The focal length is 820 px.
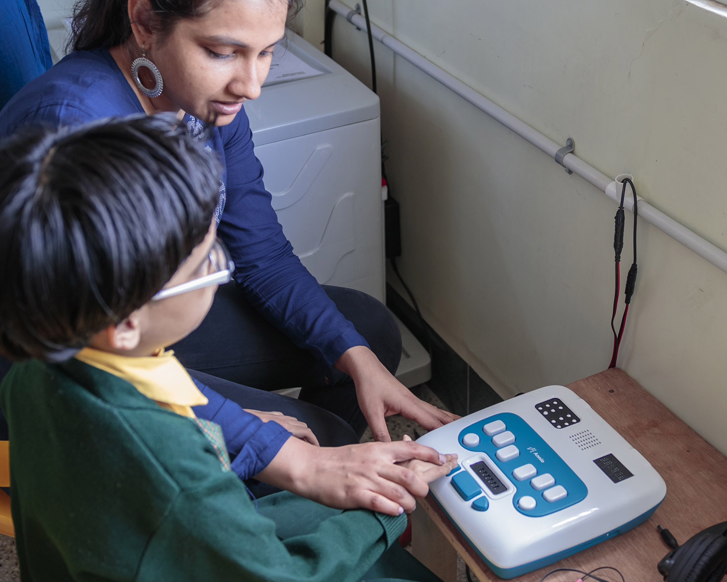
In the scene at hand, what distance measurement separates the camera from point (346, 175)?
1.62 meters

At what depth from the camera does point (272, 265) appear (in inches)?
51.6

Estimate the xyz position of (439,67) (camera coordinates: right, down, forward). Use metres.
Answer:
(0.14, -0.42, 1.52)

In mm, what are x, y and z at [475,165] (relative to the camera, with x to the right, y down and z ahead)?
(208, -233, 1509)

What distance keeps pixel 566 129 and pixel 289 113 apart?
552 mm

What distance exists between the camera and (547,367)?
4.88 ft

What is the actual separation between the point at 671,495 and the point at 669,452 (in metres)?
0.08

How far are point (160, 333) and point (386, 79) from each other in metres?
1.16

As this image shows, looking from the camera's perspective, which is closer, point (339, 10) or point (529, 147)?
point (529, 147)

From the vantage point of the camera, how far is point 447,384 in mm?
1890

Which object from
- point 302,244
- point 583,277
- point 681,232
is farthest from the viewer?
point 302,244

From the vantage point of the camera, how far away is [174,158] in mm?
656

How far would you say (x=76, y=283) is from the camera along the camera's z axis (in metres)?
0.61

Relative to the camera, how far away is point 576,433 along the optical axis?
3.44ft

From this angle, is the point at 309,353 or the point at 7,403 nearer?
the point at 7,403

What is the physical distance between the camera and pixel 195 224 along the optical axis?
67 cm

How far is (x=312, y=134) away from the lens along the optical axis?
1.55 metres

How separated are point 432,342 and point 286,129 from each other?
0.64 metres

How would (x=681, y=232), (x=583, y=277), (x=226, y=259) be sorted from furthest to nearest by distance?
(x=583, y=277), (x=681, y=232), (x=226, y=259)

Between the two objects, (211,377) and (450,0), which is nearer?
(211,377)

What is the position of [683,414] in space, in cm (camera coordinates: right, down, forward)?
(45, 18, 116)

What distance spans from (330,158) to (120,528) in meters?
0.99

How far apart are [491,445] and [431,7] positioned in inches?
33.5
